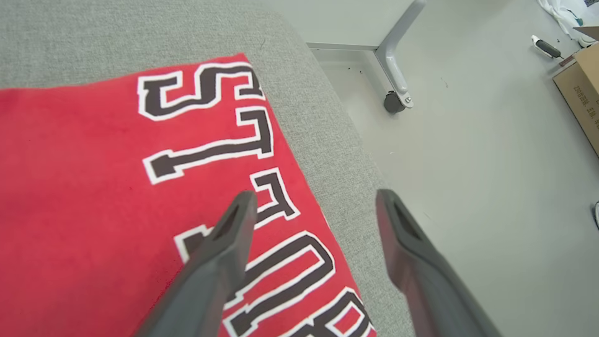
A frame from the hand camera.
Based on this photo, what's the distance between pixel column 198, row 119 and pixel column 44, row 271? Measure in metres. It comes to 0.080 m.
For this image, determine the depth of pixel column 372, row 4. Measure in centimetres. Roughly 68.1 cm from the viewpoint.
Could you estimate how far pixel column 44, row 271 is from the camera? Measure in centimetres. It's 9.2 cm away.
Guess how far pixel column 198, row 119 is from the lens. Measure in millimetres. Roughly 142 mm.
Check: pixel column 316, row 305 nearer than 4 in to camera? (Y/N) N
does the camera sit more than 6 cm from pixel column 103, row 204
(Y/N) Y
